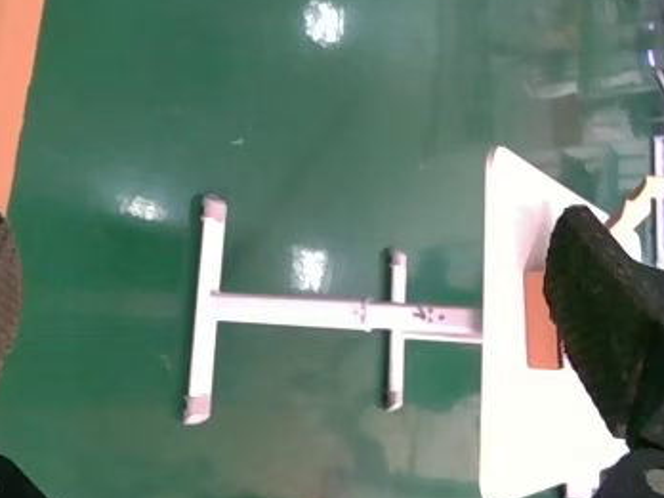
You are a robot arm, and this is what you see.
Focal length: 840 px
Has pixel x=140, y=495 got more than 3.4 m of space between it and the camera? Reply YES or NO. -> NO
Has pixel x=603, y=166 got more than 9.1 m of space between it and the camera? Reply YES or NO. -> NO
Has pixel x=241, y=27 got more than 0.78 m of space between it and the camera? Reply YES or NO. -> YES
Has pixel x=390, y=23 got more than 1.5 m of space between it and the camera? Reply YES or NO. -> YES
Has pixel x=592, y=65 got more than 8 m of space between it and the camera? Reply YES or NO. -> NO
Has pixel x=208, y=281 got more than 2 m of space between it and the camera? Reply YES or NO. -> NO
